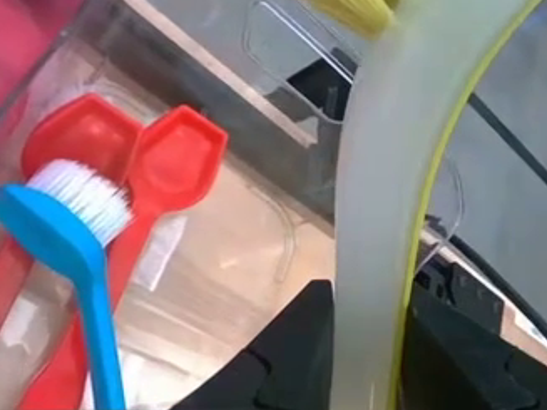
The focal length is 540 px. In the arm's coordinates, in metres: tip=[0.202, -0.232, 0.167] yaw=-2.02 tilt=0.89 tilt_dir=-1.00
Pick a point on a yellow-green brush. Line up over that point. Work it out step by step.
Yellow-green brush: at (365, 208)
Going straight down, the gripper lands at: (137, 363)
Offset right in the image ≈ -0.018 m (measured parallel to the ground, though from here the point appears right of the landing spot)
Offset up in the image ≈ 0.009 m
Image right, in the arm's axes = (cos(yaw), sin(yaw)) = (cos(-2.02), sin(-2.02)) = (-0.434, -0.901)
Image up, in the arm's axes = (-sin(yaw), cos(yaw)) = (0.901, -0.434)
Move = offset right × image right + offset up × image up = -0.018 × (-0.434, -0.901) + 0.009 × (0.901, -0.434) = (0.016, 0.012) m
New position = tip + move = (0.202, -0.232) + (0.016, 0.012) = (0.218, -0.220) m
Length of the move = √(0.016² + 0.012²) = 0.02000 m
Lined up before the move (within 0.02 m)? 0.02000 ≥ 0.02, so no
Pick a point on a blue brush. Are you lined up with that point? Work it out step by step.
Blue brush: at (77, 268)
Going straight down, the gripper lands at: (137, 363)
Offset right in the image ≈ -0.036 m
Offset up in the image ≈ 0.033 m
Image right, in the arm's axes = (cos(yaw), sin(yaw)) = (cos(-2.02), sin(-2.02)) = (-0.434, -0.901)
Image up, in the arm's axes = (-sin(yaw), cos(yaw)) = (0.901, -0.434)
Move = offset right × image right + offset up × image up = -0.036 × (-0.434, -0.901) + 0.033 × (0.901, -0.434) = (0.045, 0.018) m
New position = tip + move = (0.202, -0.232) + (0.045, 0.018) = (0.247, -0.214) m
Length of the move = √(0.045² + 0.018²) = 0.048 m
Lined up (within 0.02 m)? 0.048 ≥ 0.02, so no
